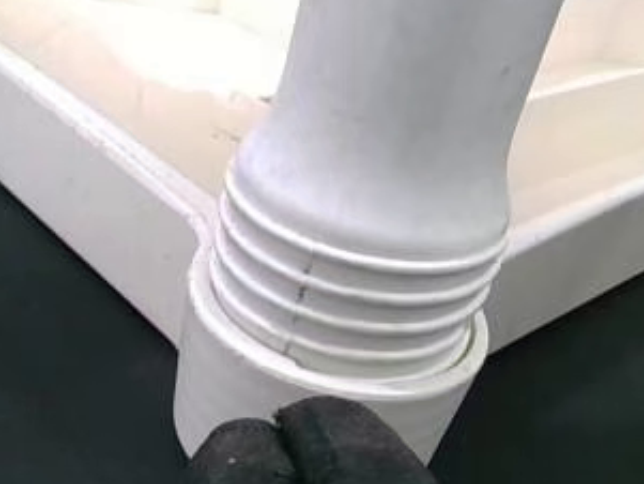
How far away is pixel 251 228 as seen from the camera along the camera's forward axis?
0.114 metres

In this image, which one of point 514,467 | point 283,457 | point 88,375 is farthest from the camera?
point 514,467

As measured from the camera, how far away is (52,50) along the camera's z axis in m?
0.243

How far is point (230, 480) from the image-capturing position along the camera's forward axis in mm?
68

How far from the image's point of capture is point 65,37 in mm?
241

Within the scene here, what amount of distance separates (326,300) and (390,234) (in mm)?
12

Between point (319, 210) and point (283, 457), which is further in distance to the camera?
point (319, 210)

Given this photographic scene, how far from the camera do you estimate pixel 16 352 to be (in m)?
0.143

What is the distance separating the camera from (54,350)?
147mm

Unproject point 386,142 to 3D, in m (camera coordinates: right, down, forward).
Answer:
(0.007, -0.011, 0.106)

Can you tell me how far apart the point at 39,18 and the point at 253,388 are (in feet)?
0.555

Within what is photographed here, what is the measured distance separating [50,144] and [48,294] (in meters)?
0.029

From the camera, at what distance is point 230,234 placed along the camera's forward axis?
0.382ft

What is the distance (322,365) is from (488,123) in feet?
0.122

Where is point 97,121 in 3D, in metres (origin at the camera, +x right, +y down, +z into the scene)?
(-0.041, -0.022, 0.160)

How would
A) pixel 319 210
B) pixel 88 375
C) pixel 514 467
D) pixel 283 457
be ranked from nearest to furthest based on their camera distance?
pixel 283 457
pixel 319 210
pixel 88 375
pixel 514 467

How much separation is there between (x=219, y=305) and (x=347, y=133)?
1.23 inches

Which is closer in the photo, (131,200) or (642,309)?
(131,200)

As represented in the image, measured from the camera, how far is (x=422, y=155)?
10.7 cm

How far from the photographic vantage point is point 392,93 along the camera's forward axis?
10.4 cm

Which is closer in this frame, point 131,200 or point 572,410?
point 131,200

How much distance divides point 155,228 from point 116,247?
14mm

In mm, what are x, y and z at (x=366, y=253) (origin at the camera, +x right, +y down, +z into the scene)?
(5, 2, 109)
